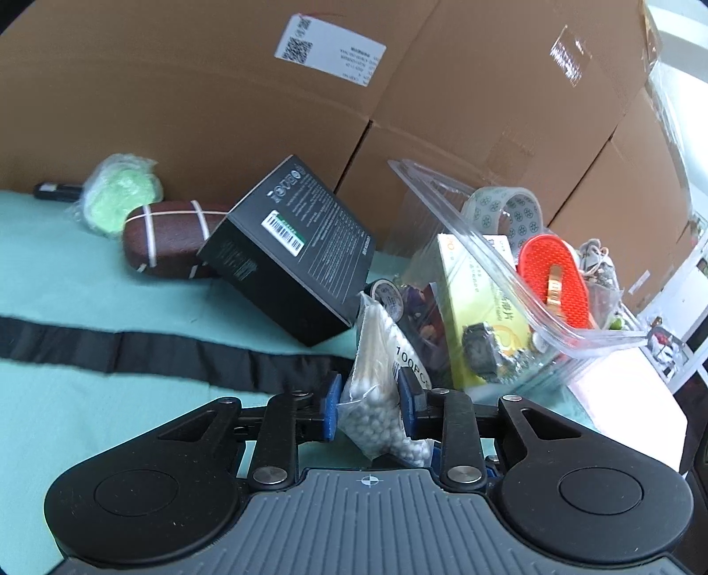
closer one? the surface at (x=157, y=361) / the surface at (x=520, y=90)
surface at (x=157, y=361)
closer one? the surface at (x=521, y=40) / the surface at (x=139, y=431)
surface at (x=139, y=431)
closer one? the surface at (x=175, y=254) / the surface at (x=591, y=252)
surface at (x=175, y=254)
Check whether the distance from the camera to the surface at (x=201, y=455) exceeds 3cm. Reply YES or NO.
YES
